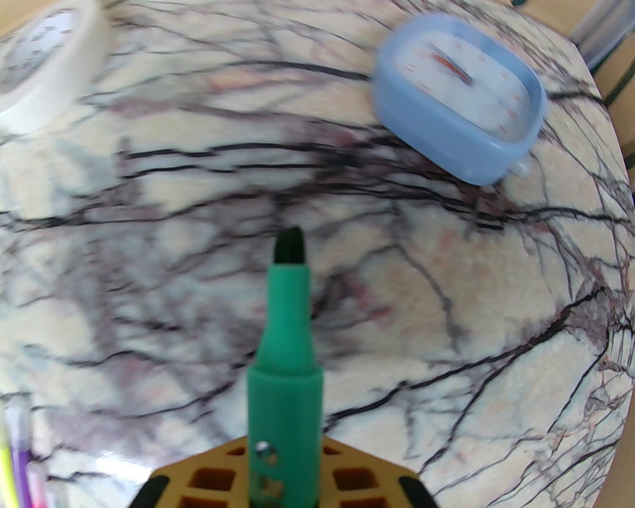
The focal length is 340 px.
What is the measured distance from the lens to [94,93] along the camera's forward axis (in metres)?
0.171

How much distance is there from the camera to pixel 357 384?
14.8 centimetres

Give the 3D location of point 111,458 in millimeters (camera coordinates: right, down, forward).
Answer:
(-99, 114, 141)

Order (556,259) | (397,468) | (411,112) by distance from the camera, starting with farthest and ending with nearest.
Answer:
1. (556,259)
2. (411,112)
3. (397,468)

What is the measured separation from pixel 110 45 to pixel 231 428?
0.255 meters

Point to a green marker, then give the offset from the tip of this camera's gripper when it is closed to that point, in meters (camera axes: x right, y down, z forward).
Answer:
(284,397), offset (-0.003, -0.026, -0.038)

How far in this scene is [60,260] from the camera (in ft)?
0.513

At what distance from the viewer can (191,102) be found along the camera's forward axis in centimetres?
16.8

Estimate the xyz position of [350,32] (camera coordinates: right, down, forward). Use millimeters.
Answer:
(42, -145, 176)

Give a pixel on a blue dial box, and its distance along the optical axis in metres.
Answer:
[458,98], 0.132 metres

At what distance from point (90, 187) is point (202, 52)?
107mm

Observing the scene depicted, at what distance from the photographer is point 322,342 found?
151mm

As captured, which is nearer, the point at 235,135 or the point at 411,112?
the point at 411,112

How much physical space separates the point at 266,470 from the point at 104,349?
13.4 cm

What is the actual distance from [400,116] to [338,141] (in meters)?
0.036

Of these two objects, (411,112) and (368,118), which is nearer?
(411,112)

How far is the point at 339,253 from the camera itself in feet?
0.513

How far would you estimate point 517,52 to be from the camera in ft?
0.584

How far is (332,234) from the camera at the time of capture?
157mm
